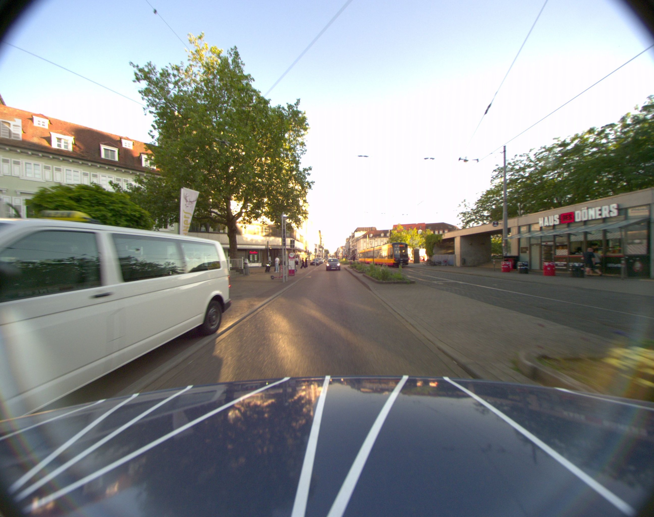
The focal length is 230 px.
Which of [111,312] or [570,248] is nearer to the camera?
[111,312]

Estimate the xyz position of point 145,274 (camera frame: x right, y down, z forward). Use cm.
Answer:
(-271, 20, 342)

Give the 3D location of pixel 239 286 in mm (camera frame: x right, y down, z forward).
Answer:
(-5024, 1458, 12982)

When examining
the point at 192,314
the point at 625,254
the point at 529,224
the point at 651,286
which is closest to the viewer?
the point at 192,314

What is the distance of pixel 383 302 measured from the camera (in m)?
8.12

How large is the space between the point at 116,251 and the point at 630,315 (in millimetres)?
10531

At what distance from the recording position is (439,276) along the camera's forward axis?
16680mm

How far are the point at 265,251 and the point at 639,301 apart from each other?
1561 inches

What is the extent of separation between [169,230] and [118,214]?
23487 millimetres

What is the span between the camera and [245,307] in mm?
7797

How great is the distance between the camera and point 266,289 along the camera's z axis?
12.1 meters

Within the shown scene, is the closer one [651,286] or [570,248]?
[651,286]

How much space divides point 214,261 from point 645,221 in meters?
20.3

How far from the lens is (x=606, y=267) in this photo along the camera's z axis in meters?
13.9

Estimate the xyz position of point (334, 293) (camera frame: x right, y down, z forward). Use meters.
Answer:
(0.29, 1.48, 10.52)

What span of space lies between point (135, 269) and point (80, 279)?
1.00 meters

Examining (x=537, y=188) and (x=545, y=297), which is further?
(x=537, y=188)

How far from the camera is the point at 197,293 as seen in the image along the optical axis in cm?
410

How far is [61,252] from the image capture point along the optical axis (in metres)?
2.23

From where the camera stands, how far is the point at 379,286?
11.4m

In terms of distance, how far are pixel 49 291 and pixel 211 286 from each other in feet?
7.63

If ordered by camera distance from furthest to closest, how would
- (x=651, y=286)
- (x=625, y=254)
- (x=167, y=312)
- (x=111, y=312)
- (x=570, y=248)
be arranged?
(x=570, y=248) > (x=625, y=254) > (x=651, y=286) > (x=167, y=312) > (x=111, y=312)

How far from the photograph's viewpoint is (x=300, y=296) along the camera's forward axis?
32.6 feet
